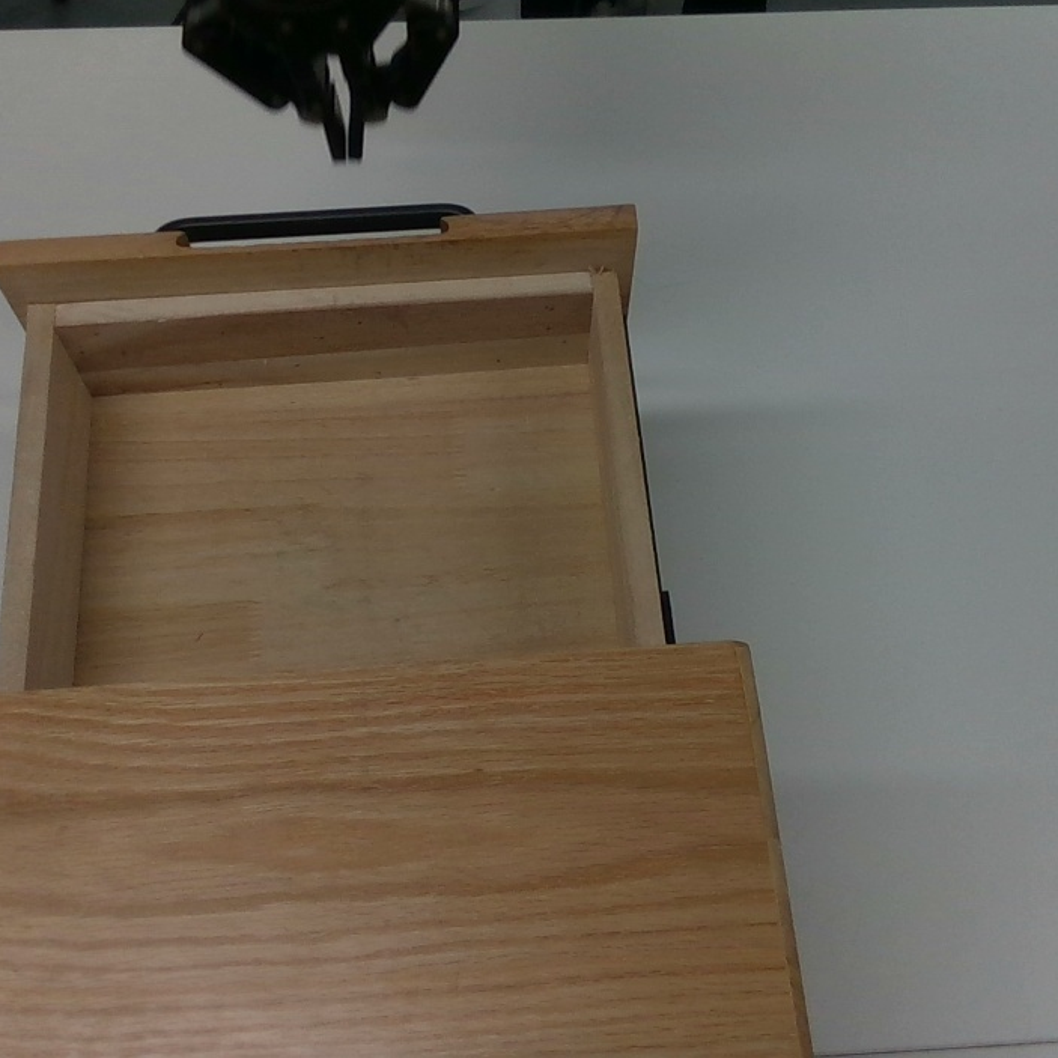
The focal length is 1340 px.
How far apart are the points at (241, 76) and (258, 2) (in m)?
0.073
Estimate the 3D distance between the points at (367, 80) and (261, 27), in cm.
5.5
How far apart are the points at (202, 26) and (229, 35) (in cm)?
1.3
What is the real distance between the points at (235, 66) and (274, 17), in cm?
4.0
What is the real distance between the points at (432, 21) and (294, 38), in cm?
6.4
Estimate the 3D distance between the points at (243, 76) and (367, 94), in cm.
6.0
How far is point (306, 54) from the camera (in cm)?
62.1
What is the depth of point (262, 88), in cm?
64.7
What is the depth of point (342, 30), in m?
0.605
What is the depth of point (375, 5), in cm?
60.1
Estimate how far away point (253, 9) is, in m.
0.603
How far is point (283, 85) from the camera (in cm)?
65.3
